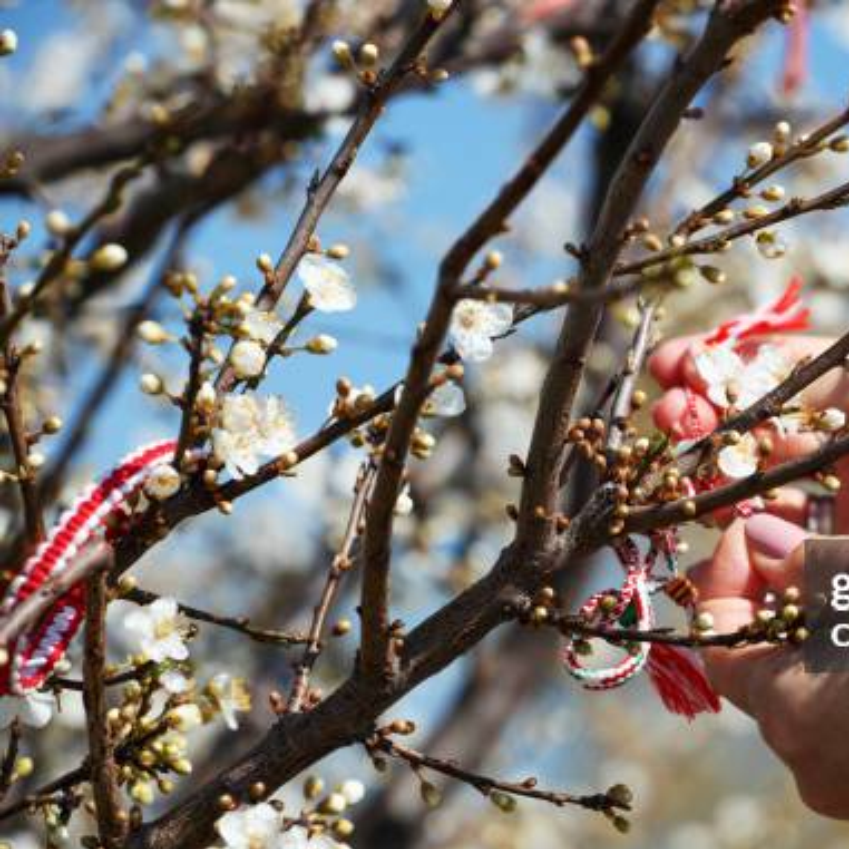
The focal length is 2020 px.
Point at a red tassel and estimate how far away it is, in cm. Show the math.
Location: (765, 319)
Opposite edges: (707, 342), (807, 308)
Apparent span = √((807 - 707)² + (342 - 308)²) = 106 px
Actual span ≈ 3.5 cm
Distance = focal length × actual span / apparent span = 2020 × 3.5 / 106 = 66.7 cm
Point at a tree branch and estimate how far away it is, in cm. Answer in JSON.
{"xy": [101, 723], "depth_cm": 51.0}
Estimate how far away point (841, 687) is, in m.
0.624
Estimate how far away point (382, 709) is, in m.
0.538
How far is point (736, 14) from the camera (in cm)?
48.7
